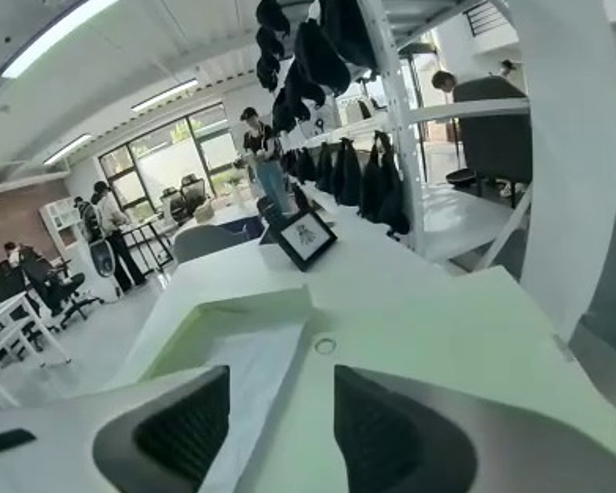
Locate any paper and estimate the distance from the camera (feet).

(251, 389), 0.8 ft

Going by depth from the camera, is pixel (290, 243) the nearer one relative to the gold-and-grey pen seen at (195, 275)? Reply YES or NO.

I don't see any gold-and-grey pen in this image.

